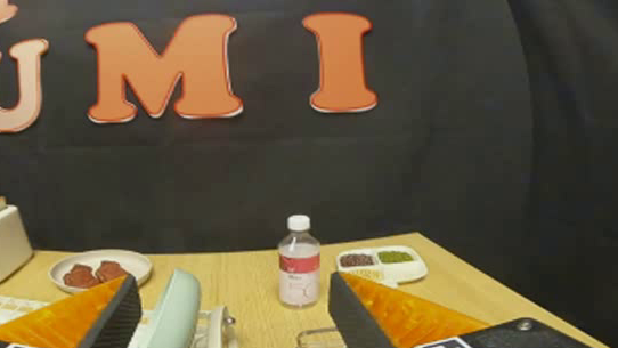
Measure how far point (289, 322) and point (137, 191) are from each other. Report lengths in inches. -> I get 16.8 inches.
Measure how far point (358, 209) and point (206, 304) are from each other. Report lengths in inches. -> I get 16.3 inches.
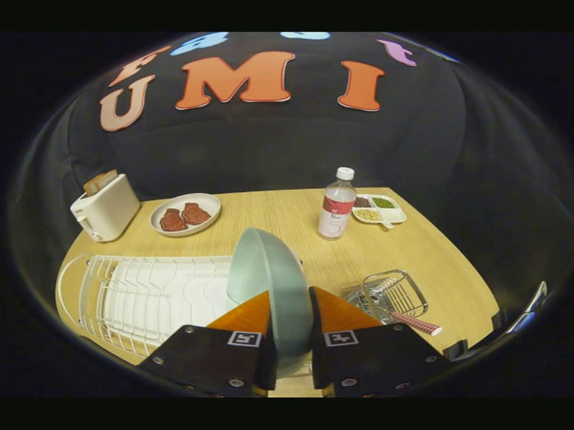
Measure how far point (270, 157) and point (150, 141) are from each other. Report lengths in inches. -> I get 15.9 inches.
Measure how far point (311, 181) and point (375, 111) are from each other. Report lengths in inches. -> I get 14.1 inches.
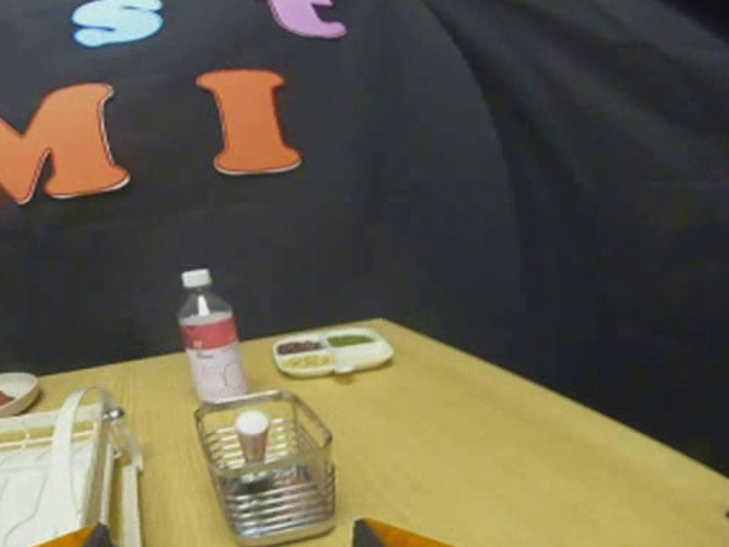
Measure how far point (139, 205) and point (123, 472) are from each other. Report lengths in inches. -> I get 19.5 inches.
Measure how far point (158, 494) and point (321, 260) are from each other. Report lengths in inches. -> I get 23.0 inches.
